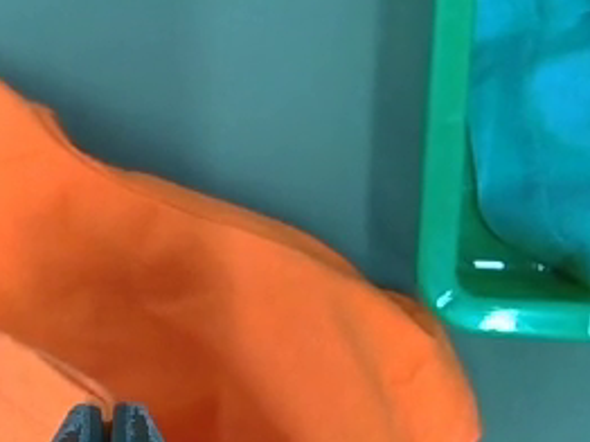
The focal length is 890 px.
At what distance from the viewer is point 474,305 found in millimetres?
280

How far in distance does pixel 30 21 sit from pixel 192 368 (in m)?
0.16

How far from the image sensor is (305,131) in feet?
1.14

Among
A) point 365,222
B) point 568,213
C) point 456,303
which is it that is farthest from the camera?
point 365,222

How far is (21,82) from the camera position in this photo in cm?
35.1

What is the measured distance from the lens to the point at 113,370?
1.044ft

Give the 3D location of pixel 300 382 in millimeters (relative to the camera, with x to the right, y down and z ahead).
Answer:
(1, 54, 298)

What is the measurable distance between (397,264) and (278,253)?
6.1 centimetres

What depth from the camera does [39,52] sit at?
1.154ft

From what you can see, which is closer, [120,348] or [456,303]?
[456,303]

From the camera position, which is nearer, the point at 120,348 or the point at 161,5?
the point at 120,348

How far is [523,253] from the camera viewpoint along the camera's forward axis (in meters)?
0.33

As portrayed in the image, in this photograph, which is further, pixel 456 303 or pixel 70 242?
pixel 70 242

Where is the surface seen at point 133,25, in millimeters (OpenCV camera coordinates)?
(-64, -77, 352)

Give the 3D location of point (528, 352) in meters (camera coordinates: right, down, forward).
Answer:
(0.084, 0.049, 0.342)

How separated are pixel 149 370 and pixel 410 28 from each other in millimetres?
161

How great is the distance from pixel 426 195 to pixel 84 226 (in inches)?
4.83

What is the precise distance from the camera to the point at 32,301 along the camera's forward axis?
1.061 feet

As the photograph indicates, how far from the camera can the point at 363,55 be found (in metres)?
0.35

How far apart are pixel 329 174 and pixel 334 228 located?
21mm

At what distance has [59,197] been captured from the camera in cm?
32.2

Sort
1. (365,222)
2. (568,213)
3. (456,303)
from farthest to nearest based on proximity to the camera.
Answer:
(365,222)
(568,213)
(456,303)

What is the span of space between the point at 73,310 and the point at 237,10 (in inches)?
5.21
